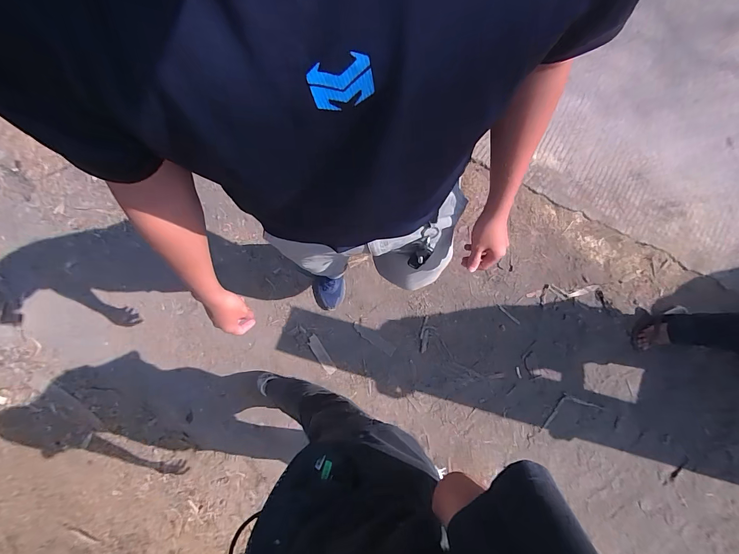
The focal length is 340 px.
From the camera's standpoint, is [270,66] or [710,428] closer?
[270,66]

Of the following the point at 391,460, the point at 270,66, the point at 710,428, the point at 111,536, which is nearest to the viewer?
the point at 270,66

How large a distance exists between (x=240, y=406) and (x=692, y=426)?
6.158ft

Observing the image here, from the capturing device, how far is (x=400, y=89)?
220 mm

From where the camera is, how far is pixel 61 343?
1455 millimetres

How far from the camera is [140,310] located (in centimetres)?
143.4

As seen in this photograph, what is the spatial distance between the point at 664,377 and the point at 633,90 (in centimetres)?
130.1

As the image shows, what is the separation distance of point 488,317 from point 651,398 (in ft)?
2.449

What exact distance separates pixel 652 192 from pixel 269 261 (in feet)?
5.757

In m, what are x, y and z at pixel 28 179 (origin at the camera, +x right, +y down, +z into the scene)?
(-1.404, -0.400, 1.400)

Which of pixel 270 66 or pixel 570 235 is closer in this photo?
pixel 270 66

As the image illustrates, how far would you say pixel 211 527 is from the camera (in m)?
1.566

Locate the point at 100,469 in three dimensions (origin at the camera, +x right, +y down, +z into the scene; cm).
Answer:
(-123.9, 88.4, 156.6)

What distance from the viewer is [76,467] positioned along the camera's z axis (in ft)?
5.114

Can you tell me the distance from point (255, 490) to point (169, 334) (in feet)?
2.593

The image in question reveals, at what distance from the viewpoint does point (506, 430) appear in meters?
1.398

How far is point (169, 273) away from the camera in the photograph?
1.473 meters

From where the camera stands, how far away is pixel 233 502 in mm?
1539

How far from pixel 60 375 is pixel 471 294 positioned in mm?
1854

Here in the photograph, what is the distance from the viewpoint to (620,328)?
4.731ft

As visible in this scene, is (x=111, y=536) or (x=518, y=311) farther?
(x=111, y=536)

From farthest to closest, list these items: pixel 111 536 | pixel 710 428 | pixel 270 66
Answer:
pixel 111 536 > pixel 710 428 > pixel 270 66

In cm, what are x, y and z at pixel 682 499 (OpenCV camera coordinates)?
(124.8, 88.8, 135.6)
